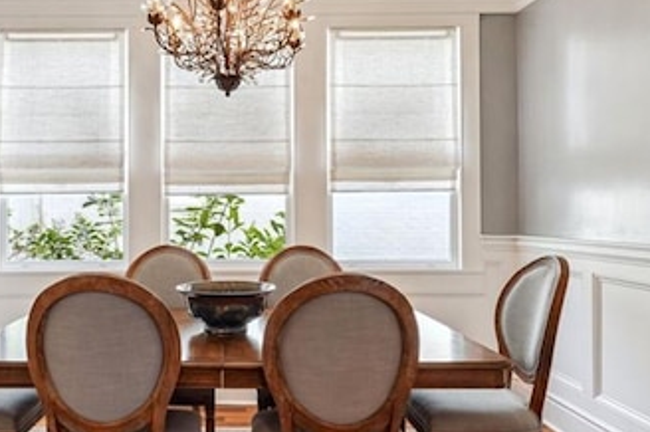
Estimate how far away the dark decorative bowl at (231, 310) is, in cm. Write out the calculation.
Edge pixels: (177, 289), (273, 289)
Actual size ≈ 33.9 cm
Apparent size = 273 - 177 = 96 px
Focal length ≈ 680 px
Depth = focal length * actual size / apparent size = 680 * 33.9 / 96 = 240.1 cm
